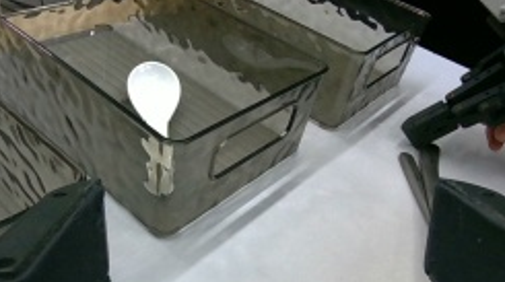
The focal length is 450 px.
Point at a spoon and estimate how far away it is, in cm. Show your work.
Pixel: (151, 81)
Edge pixels: (130, 99), (178, 99)
Apparent size = 178 - 130 = 48 px
Physical size ~ 3.7 cm
Distance from the camera = focal length * physical size / apparent size = 450 * 3.7 / 48 = 34.7 cm
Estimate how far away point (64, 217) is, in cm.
7.8
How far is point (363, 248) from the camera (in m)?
0.294
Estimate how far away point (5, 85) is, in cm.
33.0
